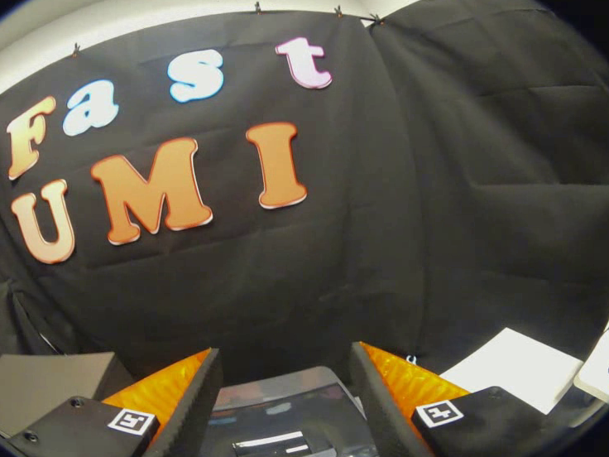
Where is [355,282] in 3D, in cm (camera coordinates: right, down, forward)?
(20.3, 24.3, 102.1)

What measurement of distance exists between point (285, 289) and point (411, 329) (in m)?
0.68

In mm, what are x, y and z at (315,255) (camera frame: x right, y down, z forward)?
(41, 111, 963)

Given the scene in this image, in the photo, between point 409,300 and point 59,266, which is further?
point 409,300

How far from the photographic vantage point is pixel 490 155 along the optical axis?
0.84m

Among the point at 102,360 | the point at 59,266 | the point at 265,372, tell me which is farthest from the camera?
the point at 265,372

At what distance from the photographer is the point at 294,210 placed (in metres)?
0.93

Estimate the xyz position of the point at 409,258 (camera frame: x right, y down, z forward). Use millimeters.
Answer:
(455, 146, 1086)

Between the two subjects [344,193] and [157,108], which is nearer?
[157,108]

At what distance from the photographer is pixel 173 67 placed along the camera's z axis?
28.61 inches

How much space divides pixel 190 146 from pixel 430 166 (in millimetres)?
960

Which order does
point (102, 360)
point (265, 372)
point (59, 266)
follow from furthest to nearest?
point (265, 372) > point (59, 266) > point (102, 360)

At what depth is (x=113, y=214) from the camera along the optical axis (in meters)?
0.70

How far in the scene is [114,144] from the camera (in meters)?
0.68

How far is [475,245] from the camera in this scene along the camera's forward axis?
0.94 meters

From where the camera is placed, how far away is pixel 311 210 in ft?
3.11

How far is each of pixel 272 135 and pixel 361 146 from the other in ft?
1.20

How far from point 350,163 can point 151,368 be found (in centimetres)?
129.6

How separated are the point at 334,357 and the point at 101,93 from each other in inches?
61.97

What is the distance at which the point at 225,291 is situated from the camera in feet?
2.86

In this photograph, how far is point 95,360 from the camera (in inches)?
12.42

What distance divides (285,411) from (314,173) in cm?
84.6

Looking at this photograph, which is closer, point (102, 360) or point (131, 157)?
point (102, 360)
